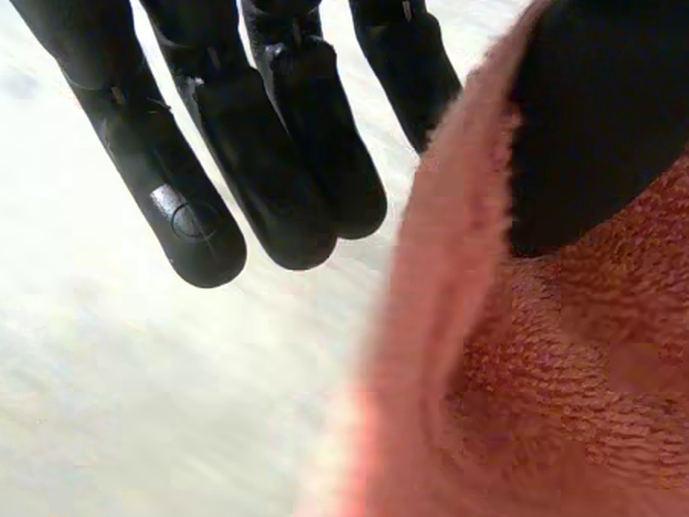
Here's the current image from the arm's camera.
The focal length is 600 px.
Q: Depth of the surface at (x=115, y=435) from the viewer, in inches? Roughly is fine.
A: 22 inches.
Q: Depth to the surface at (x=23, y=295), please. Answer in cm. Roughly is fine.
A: 63 centimetres.
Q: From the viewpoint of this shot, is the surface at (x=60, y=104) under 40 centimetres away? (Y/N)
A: N.
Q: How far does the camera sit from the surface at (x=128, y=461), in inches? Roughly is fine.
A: 21 inches.
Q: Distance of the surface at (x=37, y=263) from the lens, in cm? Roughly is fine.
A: 64 centimetres.
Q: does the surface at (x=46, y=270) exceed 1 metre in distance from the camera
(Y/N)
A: N.
